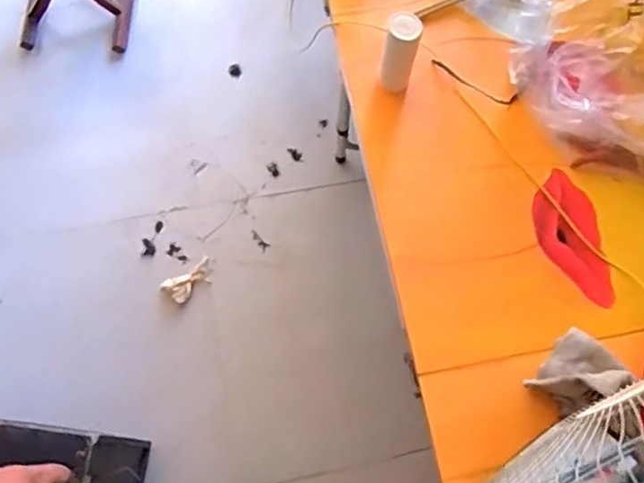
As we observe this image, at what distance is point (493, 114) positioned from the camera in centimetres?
86.8

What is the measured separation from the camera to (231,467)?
1238 millimetres

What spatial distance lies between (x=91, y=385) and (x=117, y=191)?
1.372 ft

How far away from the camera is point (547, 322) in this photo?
2.503ft

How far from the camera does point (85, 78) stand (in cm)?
147.4

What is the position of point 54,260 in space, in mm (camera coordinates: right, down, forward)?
(-570, 40, 1356)

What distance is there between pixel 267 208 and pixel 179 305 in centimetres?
28.1

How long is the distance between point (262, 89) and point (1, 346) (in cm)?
78.3

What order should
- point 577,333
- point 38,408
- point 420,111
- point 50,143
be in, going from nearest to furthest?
1. point 577,333
2. point 420,111
3. point 38,408
4. point 50,143

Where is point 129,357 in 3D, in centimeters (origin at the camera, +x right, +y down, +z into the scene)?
(-39.1, 23.6, 128.5)

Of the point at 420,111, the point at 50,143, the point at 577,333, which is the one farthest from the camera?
the point at 50,143

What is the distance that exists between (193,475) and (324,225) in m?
0.569

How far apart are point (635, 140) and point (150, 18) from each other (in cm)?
117.0

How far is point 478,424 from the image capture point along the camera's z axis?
0.742 m

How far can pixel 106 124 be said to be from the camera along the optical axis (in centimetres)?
143.7

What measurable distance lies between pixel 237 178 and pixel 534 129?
2.384ft

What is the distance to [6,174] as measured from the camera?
1401 mm

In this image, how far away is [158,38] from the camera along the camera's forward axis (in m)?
1.517

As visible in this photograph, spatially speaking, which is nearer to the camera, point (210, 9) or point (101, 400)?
point (101, 400)

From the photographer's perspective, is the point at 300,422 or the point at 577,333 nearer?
the point at 577,333

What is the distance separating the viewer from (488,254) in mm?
801

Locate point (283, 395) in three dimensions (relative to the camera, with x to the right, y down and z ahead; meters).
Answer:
(-0.077, 0.313, 1.274)

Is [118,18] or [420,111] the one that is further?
[118,18]
